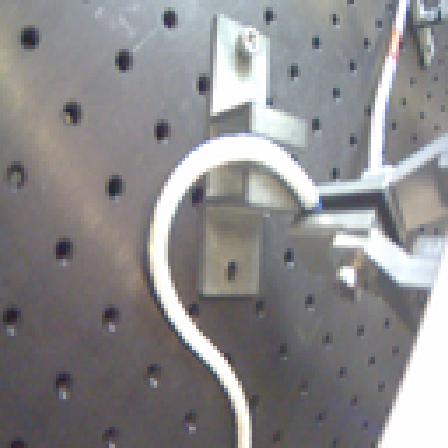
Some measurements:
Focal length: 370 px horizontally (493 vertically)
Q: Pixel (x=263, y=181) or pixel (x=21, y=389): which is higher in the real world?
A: pixel (x=263, y=181)
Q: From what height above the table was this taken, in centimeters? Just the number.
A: 12.3
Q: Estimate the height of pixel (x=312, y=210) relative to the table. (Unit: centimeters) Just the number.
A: 3.6
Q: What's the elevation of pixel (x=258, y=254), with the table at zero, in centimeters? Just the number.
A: 0.0
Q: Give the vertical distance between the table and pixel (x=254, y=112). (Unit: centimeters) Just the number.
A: 2.8
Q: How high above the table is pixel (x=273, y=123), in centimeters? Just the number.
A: 2.8
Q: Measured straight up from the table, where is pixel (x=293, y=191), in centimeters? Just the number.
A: 3.0
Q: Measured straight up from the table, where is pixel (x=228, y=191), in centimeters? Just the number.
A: 1.6
